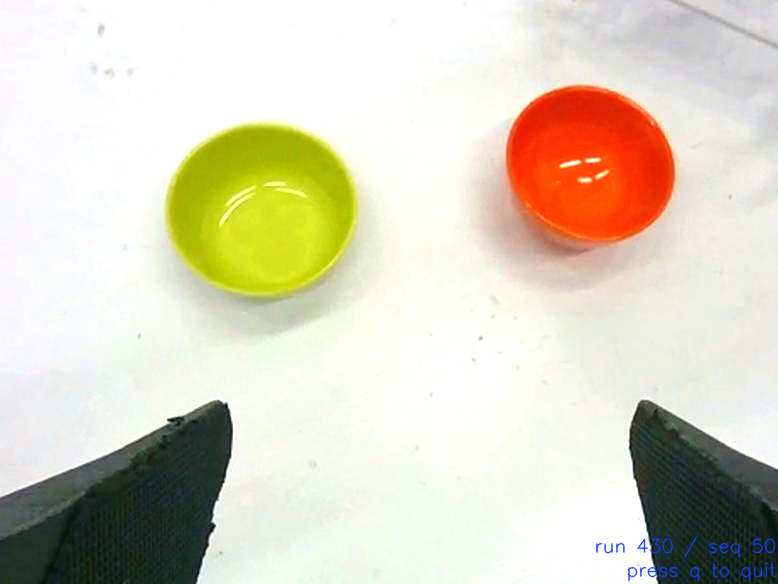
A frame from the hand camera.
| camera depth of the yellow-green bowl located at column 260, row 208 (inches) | 17 |
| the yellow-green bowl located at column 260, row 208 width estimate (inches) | 4 |
